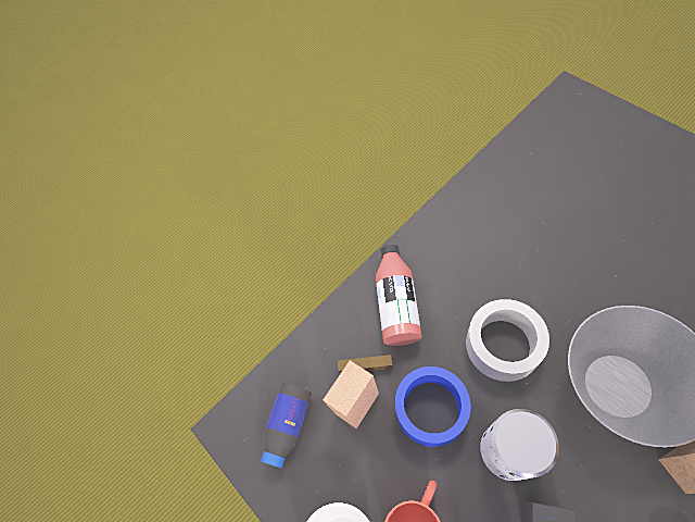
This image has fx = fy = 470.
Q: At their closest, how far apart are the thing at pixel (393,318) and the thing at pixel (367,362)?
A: Approx. 1.8 centimeters
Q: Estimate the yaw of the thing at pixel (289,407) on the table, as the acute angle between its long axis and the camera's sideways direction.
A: Approx. 73 degrees
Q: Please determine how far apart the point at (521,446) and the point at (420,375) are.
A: Approx. 15.7 centimeters
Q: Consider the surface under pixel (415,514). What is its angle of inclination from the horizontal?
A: Approx. 0 degrees
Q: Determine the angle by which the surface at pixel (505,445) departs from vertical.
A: Approx. 90 degrees
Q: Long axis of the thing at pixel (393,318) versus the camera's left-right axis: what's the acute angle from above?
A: Approx. 85 degrees
